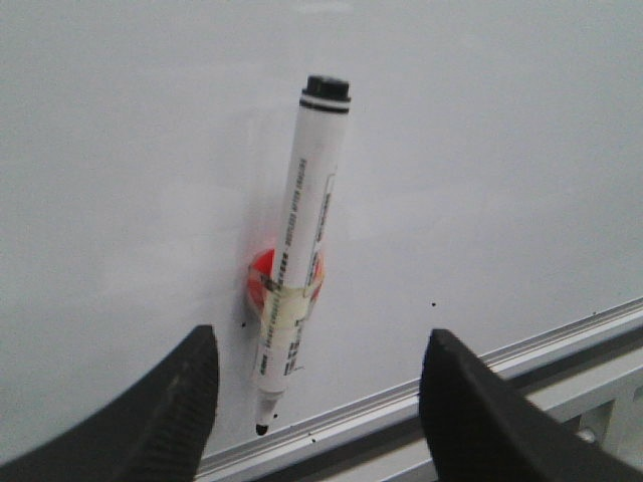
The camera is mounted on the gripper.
[INFO] the white marker - width: 0.6 inches
[INFO] the white marker depth value: 5.7 inches
